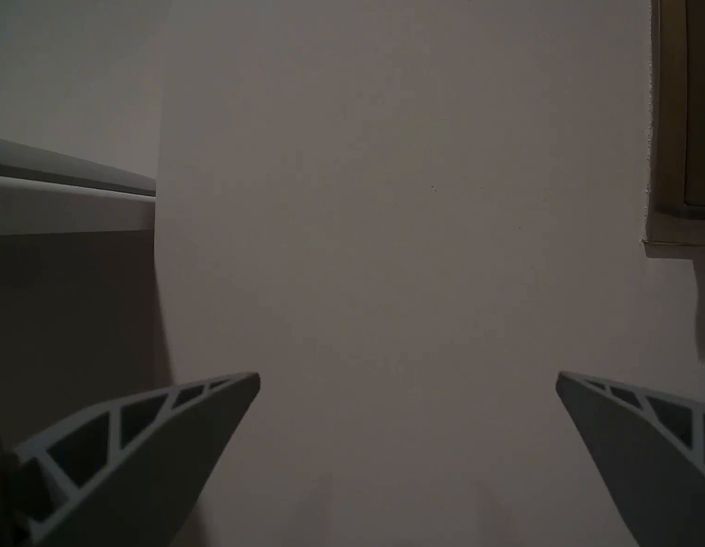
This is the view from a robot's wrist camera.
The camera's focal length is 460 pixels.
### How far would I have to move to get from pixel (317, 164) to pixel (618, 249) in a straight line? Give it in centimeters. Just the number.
18.4

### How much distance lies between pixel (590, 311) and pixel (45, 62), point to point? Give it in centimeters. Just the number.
40.0

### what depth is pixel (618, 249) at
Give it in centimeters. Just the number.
25.2

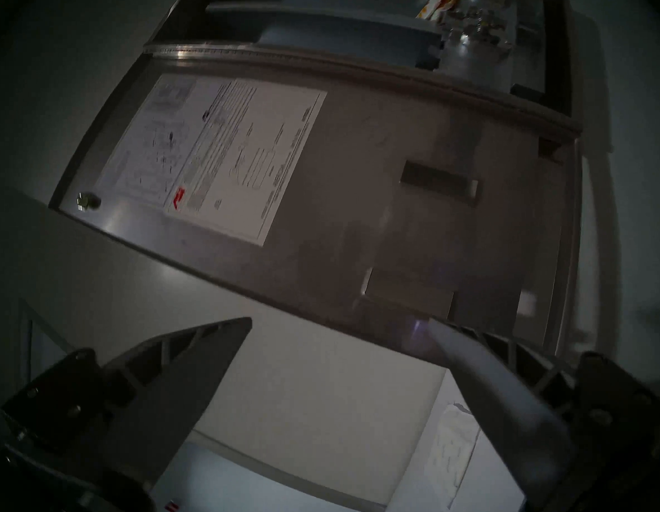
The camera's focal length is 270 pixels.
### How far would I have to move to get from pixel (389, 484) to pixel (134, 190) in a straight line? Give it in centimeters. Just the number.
75.4

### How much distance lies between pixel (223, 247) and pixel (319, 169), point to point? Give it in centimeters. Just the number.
13.5

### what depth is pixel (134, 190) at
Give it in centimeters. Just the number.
31.7

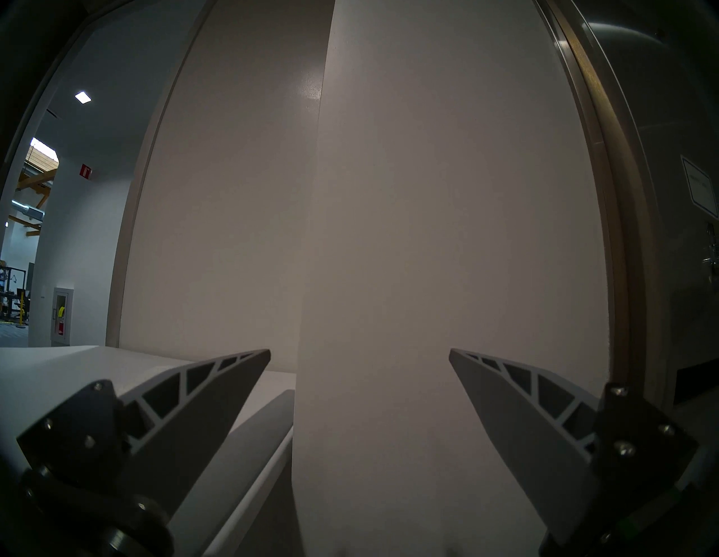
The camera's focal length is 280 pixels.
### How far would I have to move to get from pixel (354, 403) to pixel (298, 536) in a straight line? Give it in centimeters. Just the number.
12.9

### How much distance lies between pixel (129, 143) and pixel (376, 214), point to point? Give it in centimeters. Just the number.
332.3

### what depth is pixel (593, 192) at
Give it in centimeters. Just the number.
23.8

